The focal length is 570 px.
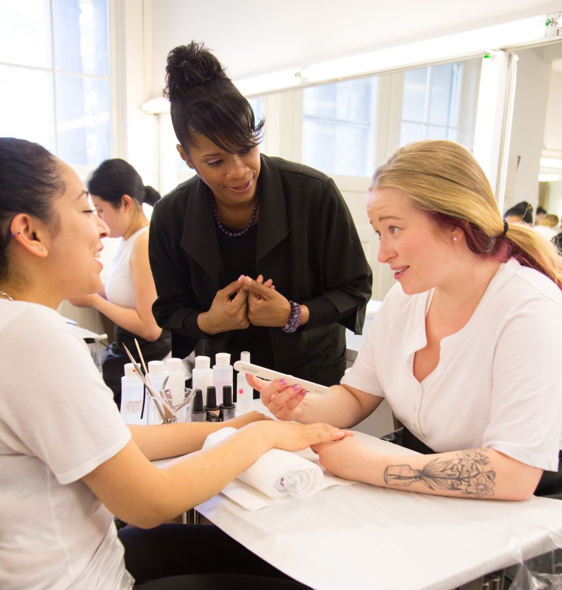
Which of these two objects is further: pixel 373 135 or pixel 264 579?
pixel 373 135

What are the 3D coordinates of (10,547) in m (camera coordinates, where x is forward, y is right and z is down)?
(0.80, -0.38, 0.36)

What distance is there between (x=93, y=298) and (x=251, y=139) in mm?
1331

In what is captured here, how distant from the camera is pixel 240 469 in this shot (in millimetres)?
1032

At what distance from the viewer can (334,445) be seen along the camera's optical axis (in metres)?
1.15

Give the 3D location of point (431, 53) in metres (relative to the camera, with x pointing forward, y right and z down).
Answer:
(2.06, 0.55, -0.88)

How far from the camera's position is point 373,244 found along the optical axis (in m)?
2.60

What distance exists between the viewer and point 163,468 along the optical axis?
953 millimetres

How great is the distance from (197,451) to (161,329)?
1.43m

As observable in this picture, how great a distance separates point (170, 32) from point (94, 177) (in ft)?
5.64

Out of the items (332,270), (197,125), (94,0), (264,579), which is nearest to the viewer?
(264,579)

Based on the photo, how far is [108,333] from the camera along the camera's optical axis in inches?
146

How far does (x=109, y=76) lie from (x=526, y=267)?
11.7 ft

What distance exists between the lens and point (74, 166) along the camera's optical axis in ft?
12.8

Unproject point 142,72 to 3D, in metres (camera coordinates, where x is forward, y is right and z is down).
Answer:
(3.99, -0.97, -1.57)

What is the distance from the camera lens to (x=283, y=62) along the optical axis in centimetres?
284

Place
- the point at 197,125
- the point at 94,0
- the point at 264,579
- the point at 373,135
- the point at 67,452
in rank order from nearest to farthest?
the point at 67,452, the point at 264,579, the point at 197,125, the point at 373,135, the point at 94,0

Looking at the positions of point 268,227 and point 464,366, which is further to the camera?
point 268,227

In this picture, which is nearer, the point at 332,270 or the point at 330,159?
the point at 332,270

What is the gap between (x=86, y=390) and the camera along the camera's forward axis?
79cm

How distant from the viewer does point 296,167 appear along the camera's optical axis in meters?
1.73

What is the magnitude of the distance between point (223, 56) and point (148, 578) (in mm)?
2879

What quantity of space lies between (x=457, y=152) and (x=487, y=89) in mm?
935
